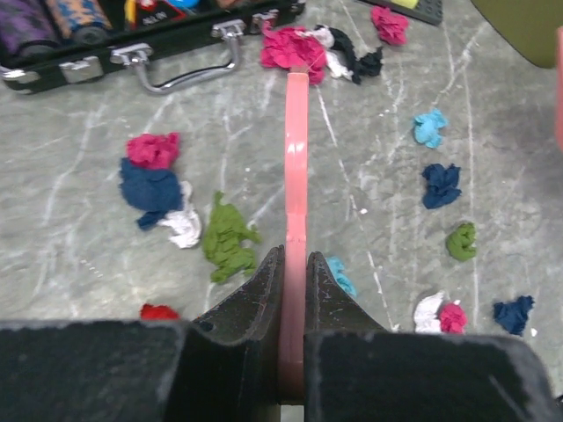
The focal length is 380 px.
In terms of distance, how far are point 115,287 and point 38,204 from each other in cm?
9.5

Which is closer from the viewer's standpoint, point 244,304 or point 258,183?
point 244,304

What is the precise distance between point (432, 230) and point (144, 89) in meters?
0.333

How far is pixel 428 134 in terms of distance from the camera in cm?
42.1

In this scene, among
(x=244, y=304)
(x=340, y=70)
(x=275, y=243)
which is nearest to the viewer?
(x=244, y=304)

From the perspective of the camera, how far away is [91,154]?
1.159 feet

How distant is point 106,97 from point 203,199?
0.132 metres

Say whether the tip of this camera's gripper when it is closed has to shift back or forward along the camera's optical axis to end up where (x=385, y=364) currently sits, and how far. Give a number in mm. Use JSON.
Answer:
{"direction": "back", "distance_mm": 117}

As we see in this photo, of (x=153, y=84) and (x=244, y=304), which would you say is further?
(x=153, y=84)

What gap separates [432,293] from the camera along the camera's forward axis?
391 millimetres

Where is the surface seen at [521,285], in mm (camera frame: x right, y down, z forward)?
(281, 87, 419)

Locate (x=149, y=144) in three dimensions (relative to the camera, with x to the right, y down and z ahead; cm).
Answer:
(-11.5, -5.8, 34.5)

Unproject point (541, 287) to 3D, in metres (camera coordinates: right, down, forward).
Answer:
(0.311, 0.091, 0.424)

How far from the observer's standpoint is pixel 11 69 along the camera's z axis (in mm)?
320

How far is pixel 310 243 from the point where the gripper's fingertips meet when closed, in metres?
0.228

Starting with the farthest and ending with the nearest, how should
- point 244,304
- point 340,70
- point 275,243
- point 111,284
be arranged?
point 340,70
point 275,243
point 111,284
point 244,304

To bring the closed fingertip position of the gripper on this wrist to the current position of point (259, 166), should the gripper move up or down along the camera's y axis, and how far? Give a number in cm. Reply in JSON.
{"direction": "up", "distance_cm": 6.3}

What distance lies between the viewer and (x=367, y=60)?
0.421 m

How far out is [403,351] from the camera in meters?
0.032

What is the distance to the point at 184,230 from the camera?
0.345 metres

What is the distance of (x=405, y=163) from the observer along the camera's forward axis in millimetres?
425

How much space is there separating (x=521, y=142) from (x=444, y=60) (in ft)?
0.491

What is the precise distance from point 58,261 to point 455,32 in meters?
0.538

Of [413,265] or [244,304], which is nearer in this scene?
[244,304]

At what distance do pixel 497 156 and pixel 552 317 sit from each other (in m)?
0.206

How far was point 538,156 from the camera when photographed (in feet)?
1.564

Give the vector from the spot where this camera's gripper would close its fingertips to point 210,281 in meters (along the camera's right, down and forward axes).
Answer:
(-0.070, 0.045, 0.195)
